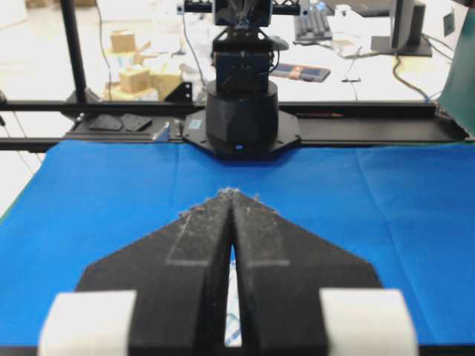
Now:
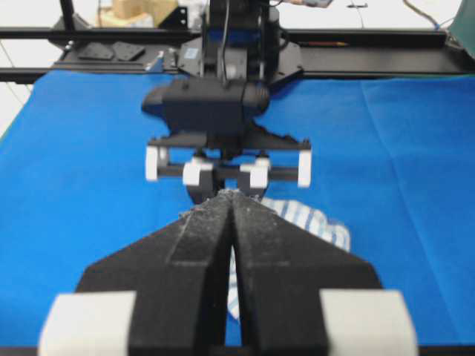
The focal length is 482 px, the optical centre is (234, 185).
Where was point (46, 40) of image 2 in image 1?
[59, 112]
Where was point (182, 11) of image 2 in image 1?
[187, 86]
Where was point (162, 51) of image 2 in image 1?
[167, 122]
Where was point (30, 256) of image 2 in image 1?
[38, 316]
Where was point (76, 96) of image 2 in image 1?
[86, 163]
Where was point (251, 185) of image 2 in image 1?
hidden
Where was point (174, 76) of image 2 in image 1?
[179, 144]
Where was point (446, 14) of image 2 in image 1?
[434, 87]
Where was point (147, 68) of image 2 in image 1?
[153, 138]
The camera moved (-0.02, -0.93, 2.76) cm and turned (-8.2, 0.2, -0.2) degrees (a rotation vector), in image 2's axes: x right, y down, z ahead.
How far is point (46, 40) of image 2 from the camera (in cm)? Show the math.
Same point in image 1: (59, 112)
Lens distortion: small
Without the rotation = (59, 112) rotated by (8.2, -0.2, 0.2) degrees = (52, 39)
Disparity in x = 52 − 46 = 6 px, too small to triangulate
Depth ≈ 97.3 cm
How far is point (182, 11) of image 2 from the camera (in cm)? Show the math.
Same point in image 1: (187, 86)
Lens distortion: small
Without the rotation = (187, 86) rotated by (8.2, -0.2, 0.2) degrees = (184, 11)
Disparity in x = 184 − 182 = 2 px, too small to triangulate
Depth ≈ 99.8 cm
